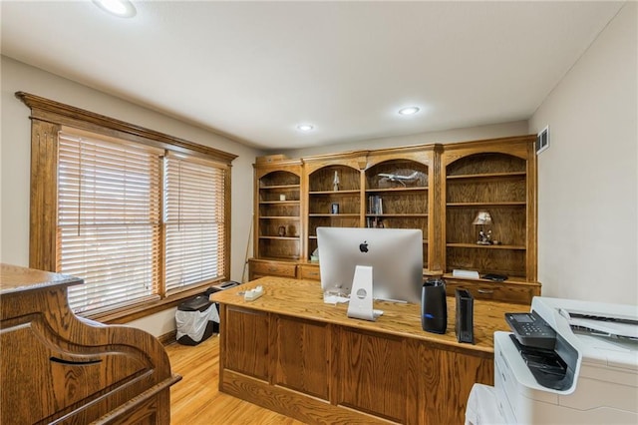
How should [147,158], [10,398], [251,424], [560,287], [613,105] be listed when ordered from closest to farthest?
[10,398] < [613,105] < [251,424] < [560,287] < [147,158]

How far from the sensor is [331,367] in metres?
1.83

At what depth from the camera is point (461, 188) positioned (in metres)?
3.55

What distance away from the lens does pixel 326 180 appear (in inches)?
174

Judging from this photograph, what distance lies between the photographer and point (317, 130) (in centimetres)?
354

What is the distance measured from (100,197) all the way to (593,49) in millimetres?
3933

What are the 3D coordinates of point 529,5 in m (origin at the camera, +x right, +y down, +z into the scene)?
(1.11, -1.09, 1.44)

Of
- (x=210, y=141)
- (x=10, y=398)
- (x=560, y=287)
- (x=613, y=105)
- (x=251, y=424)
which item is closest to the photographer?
(x=10, y=398)

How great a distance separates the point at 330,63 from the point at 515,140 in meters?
2.34

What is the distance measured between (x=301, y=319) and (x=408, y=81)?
204 centimetres

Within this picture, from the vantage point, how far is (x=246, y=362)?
2.13 meters

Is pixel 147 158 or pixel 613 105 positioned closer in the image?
pixel 613 105

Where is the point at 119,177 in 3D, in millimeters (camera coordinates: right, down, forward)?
(-1953, -346, 2674)

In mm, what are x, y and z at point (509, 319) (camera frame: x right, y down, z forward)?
(882, 495, 1264)

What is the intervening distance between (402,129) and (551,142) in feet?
5.03

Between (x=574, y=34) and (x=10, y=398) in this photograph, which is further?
(x=574, y=34)

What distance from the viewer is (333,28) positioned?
5.28 ft

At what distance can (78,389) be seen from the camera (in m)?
0.76

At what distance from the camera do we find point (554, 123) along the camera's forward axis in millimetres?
2357

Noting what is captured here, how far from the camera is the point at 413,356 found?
63.8 inches

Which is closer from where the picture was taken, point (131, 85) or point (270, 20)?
point (270, 20)

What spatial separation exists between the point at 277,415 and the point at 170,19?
2658mm

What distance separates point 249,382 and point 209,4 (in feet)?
8.19
